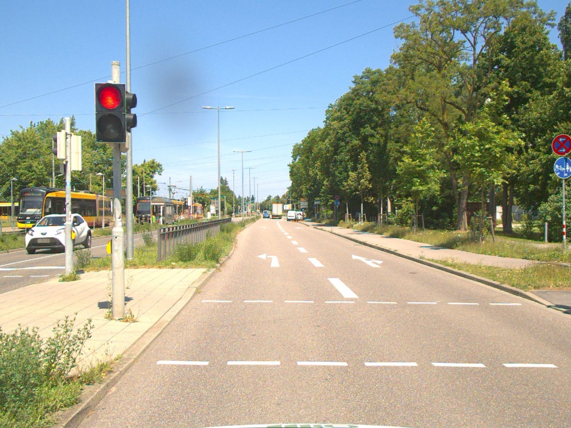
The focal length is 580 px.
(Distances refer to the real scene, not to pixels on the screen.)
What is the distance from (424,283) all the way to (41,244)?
642 inches

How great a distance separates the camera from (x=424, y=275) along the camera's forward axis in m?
14.1

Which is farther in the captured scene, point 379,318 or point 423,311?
point 423,311

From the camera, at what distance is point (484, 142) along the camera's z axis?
69.3 feet

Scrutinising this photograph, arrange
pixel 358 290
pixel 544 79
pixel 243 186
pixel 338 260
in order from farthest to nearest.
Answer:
pixel 243 186 > pixel 544 79 > pixel 338 260 > pixel 358 290

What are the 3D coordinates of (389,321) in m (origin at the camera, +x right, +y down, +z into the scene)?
(1.44, 1.43, 8.05)

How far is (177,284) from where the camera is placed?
1115 cm

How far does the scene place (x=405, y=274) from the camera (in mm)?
14298

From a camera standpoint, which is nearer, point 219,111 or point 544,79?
point 544,79

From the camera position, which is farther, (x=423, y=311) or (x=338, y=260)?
(x=338, y=260)

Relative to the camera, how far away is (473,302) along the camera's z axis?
32.4 ft

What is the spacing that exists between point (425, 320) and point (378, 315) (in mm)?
697

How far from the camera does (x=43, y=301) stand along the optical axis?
29.9 ft

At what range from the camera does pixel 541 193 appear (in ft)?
107

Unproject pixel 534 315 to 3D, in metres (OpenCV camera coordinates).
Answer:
(3.76, 1.47, 8.73)

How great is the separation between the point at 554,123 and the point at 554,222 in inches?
342

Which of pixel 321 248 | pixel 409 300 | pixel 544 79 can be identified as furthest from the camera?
pixel 544 79

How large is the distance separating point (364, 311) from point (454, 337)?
6.32 feet

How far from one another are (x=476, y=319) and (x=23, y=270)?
12.6m

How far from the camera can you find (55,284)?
11.9 meters

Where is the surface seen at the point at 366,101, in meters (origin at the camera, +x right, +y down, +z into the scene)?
(8.18, -10.83, 58.41)

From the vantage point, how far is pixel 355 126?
63.2m

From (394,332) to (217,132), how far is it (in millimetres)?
35575
